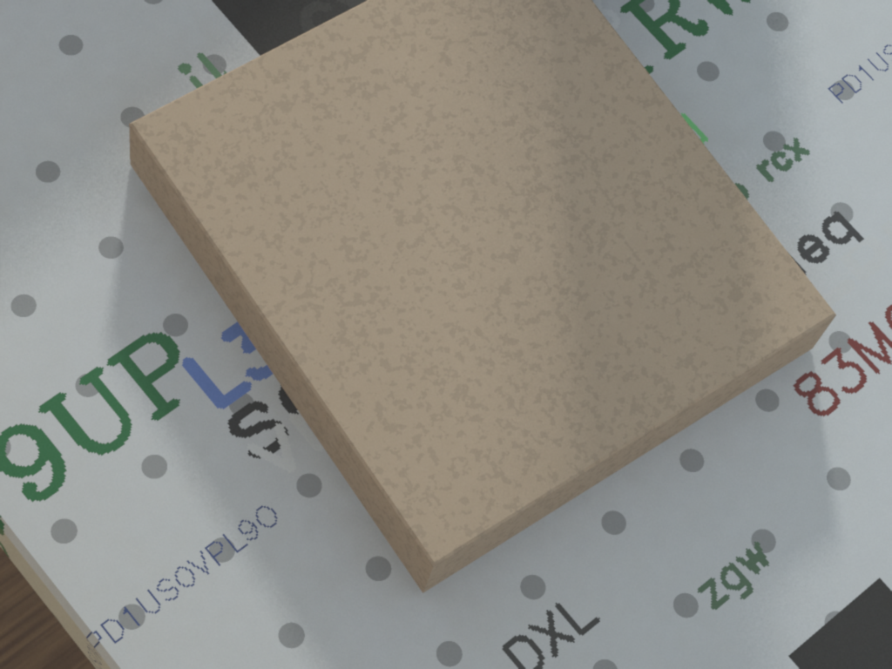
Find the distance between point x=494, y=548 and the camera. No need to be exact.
I'd say 657 millimetres.
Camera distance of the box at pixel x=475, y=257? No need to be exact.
The depth is 664 millimetres.
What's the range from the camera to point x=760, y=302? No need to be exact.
Looks like 670 millimetres.
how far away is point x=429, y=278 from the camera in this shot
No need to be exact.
It's about 660 millimetres away.
